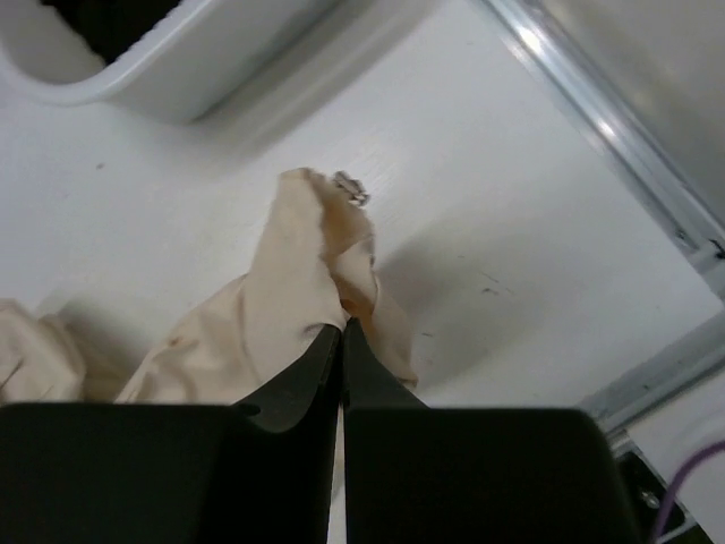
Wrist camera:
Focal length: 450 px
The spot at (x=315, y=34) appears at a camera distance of 0.422 m.
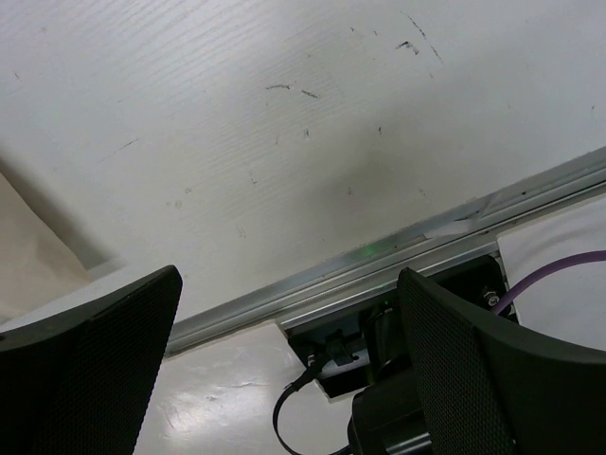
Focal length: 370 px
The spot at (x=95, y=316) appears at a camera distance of 0.092 m.
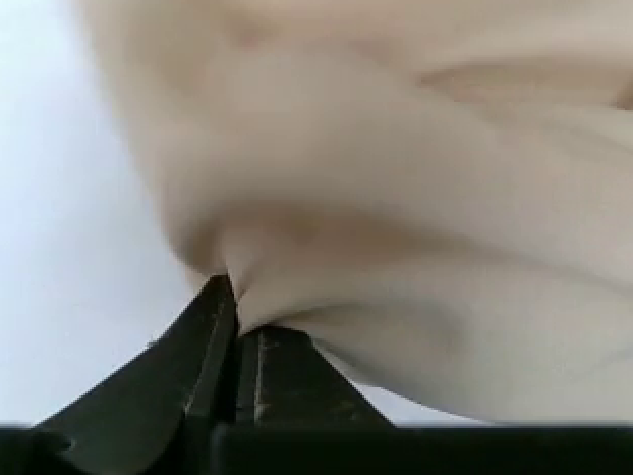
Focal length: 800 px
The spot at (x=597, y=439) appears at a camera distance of 0.035 m.
